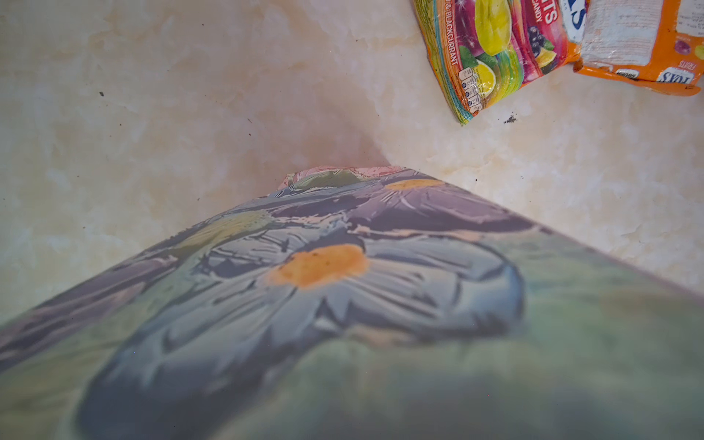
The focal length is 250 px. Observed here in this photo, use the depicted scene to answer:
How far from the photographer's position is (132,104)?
0.234 m

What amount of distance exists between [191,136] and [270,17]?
0.132 meters

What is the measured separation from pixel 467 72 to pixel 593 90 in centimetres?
15.8

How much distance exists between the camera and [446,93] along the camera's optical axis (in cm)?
25.0

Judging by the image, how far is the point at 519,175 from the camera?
270mm

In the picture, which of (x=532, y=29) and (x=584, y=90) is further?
(x=584, y=90)

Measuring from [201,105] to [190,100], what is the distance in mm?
10

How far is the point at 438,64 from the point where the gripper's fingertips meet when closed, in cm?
25.0

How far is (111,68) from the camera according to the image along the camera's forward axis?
0.755 feet

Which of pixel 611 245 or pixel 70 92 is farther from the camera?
pixel 611 245

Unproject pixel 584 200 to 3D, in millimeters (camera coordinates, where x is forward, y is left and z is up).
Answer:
(278, -259, 9)

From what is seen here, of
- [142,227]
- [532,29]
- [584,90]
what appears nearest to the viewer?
[532,29]

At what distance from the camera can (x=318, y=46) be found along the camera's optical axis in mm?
242

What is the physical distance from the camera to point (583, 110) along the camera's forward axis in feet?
0.880

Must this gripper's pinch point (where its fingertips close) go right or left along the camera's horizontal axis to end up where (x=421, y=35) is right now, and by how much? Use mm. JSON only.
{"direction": "right", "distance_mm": 67}

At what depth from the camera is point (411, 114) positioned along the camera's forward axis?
10.04 inches

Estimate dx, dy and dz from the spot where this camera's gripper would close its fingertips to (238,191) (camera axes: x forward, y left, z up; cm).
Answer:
(15.5, 11.8, 6.7)

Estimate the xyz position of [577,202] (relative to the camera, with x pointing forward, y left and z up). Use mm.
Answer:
(277, -250, 7)

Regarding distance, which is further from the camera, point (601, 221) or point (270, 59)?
point (601, 221)

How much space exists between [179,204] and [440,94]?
0.285 m

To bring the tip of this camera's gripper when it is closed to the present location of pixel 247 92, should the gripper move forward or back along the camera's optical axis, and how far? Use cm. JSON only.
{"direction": "forward", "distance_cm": 14.7}

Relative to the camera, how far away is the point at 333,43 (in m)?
0.243

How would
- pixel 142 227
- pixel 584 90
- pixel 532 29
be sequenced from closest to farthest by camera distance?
pixel 532 29 < pixel 142 227 < pixel 584 90

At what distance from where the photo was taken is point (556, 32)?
0.729 feet

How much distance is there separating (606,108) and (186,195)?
0.455 m

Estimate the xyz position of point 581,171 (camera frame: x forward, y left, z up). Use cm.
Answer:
(27.4, -25.2, 3.9)

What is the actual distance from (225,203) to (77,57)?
0.180 meters
